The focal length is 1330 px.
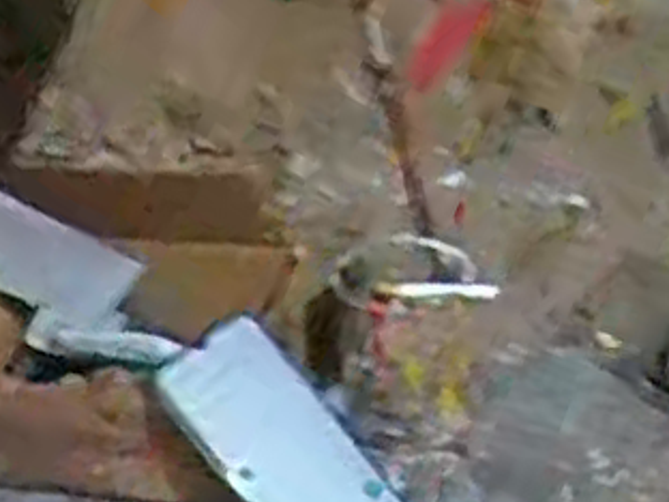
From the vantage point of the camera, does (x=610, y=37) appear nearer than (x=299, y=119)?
Yes

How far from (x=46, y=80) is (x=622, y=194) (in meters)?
0.356

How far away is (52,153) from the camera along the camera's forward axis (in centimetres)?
85.3

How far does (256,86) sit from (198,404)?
0.205 meters

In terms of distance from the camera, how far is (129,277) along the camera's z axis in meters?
0.845

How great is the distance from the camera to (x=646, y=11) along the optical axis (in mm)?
693

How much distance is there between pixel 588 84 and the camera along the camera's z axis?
2.437ft

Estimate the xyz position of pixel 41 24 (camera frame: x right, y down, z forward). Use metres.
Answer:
(-0.169, -0.131, 0.799)

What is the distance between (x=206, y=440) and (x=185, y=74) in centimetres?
23.3

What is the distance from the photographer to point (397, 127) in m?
0.796

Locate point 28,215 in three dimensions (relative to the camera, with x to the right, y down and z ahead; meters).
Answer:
(-0.182, -0.021, 0.817)

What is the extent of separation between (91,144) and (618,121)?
12.93 inches

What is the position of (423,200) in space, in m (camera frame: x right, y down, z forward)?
(0.056, -0.032, 0.839)

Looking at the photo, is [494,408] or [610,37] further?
[494,408]

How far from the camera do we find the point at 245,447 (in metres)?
0.704

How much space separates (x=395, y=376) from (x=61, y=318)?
0.757 ft

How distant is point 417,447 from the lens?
0.778 m

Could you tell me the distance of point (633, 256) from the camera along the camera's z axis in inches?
32.65

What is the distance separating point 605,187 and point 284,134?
19.9 centimetres

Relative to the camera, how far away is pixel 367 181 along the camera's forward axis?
829 millimetres
